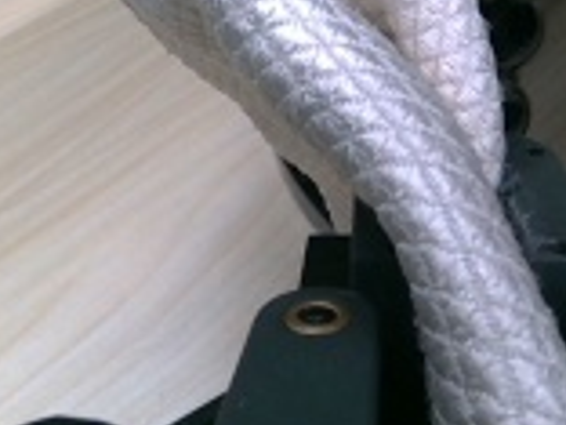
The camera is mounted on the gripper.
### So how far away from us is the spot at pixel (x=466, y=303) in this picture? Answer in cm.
Around 7.3 cm.

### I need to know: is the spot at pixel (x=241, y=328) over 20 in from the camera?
No.

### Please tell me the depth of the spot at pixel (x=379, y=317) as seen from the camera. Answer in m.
Around 0.076 m.

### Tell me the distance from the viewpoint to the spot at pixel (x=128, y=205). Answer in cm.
Around 31.2 cm.

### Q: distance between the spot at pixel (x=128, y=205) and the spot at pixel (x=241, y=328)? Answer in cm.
Around 7.1 cm.

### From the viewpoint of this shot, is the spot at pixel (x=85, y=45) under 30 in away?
Yes.

